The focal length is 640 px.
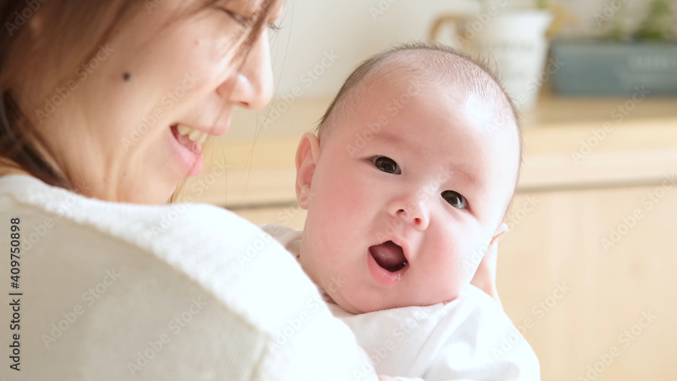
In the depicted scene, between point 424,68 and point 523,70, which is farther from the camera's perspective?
point 523,70

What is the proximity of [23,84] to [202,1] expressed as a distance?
194 millimetres

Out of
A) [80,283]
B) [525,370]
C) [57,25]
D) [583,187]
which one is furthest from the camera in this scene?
[583,187]

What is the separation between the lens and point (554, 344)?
78.9 inches

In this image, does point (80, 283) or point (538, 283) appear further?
point (538, 283)

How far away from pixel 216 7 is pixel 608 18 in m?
2.22

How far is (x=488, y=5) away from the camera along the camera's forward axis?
87.4 inches

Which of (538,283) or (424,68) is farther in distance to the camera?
(538,283)

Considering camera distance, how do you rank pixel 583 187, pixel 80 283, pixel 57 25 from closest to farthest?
pixel 80 283 → pixel 57 25 → pixel 583 187

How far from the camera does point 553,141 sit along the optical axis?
5.98 feet

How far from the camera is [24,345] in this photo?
1.72 ft

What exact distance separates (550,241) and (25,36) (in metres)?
1.63

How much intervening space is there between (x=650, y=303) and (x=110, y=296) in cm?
197

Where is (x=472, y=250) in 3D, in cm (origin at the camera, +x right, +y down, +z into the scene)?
(18, 8, 89)

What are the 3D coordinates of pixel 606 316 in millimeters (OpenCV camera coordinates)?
(841, 395, 2023)

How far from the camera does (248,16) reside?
712 mm

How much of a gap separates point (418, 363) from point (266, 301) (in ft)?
1.26

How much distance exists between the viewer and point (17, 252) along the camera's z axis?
533mm

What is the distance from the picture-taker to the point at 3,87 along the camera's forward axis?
61 centimetres

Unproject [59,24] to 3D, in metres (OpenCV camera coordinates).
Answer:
(-0.26, -0.16, 0.60)

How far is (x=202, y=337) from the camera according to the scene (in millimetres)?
478

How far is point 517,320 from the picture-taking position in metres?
1.95

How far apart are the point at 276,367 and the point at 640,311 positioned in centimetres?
189
